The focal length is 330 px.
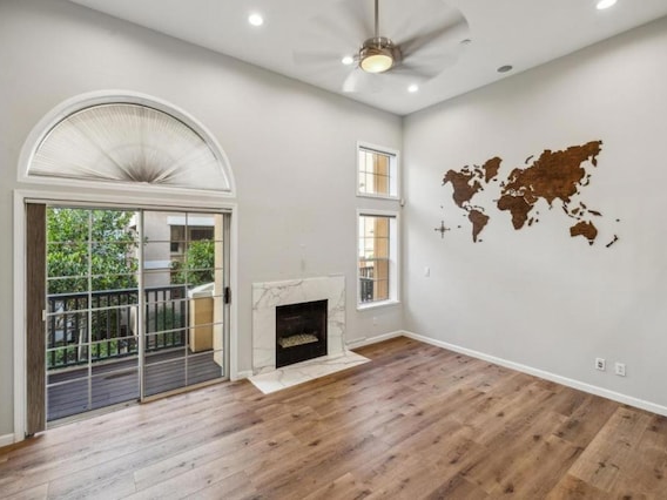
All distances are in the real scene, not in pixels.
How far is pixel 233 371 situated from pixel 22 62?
11.8 feet

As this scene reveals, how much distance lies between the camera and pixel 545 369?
4.24 m

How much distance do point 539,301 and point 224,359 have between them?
399cm

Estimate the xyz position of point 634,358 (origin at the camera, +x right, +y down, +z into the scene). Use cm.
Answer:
(314, 114, 360)

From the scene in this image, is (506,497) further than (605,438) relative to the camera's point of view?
No

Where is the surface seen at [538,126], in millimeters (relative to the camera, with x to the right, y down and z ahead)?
(2554, -1553, 4245)

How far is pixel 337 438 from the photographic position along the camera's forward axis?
285 centimetres

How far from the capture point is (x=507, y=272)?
4.55 metres

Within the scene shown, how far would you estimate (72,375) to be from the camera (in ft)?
10.4

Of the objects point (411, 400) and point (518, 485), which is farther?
point (411, 400)

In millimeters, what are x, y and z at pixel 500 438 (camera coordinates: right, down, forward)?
(1448, 1640, 2934)

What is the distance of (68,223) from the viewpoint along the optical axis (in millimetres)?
2948

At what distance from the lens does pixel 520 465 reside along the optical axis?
2.60 metres

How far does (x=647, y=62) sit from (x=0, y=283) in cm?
639

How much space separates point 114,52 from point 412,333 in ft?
18.2

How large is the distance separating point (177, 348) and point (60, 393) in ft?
3.75

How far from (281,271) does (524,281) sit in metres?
3.17

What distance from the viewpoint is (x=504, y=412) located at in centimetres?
338

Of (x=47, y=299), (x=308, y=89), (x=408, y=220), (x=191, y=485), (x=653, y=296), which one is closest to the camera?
(x=191, y=485)

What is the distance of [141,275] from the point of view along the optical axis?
3281 mm

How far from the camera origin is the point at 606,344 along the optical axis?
379cm

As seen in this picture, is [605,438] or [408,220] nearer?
[605,438]

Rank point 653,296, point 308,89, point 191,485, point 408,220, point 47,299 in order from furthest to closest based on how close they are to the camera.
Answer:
point 408,220 → point 308,89 → point 653,296 → point 47,299 → point 191,485
